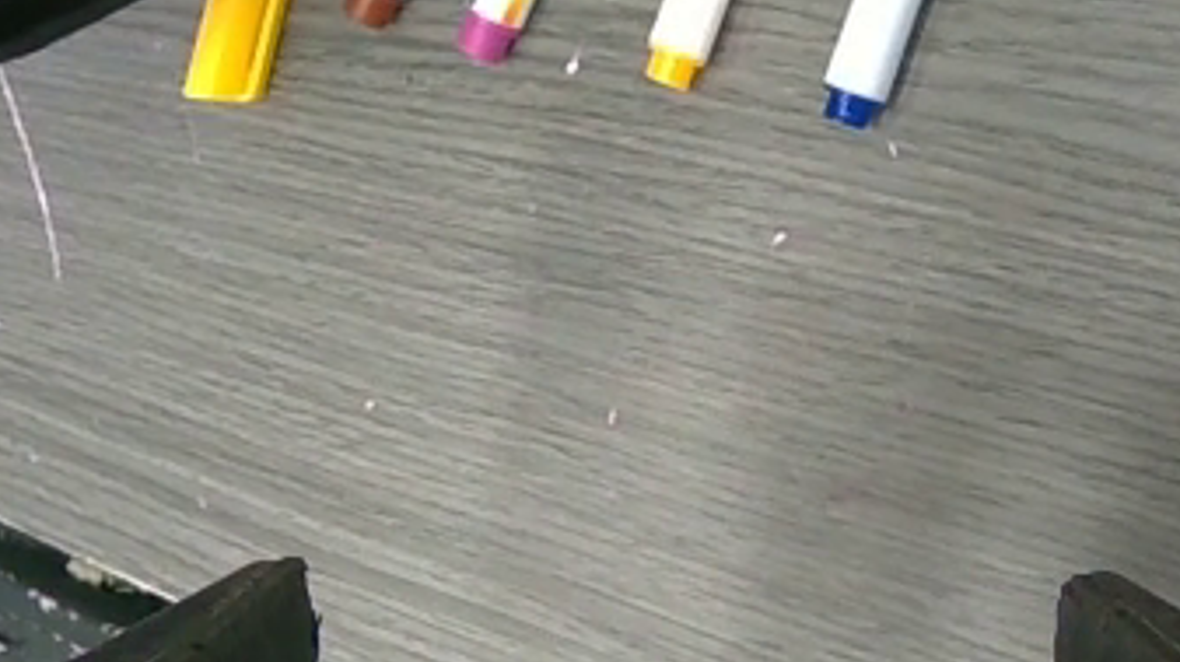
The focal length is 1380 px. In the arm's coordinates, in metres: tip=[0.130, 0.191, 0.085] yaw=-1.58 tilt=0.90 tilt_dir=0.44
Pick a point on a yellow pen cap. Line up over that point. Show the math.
Yellow pen cap: at (246, 5)
Spot straight below the gripper: (925, 508)
Gap right in the picture ≈ -0.133 m
Gap up in the picture ≈ 0.090 m
Picture right, in the arm's axes = (cos(yaw), sin(yaw)) = (cos(-1.58), sin(-1.58)) = (-0.009, -1.000)
Picture up, in the arm's axes = (-sin(yaw), cos(yaw)) = (1.000, -0.009)
Move = gap right × picture right + gap up × picture up = -0.133 × (-0.009, -1.000) + 0.090 × (1.000, -0.009) = (0.091, 0.132) m
New position = tip + move = (0.130, 0.191) + (0.091, 0.132) = (0.221, 0.323) m
Length of the move = √(0.091² + 0.132²) = 0.160 m
Lined up to begin with (within 0.02 m)? 0.160 ≥ 0.02, so no
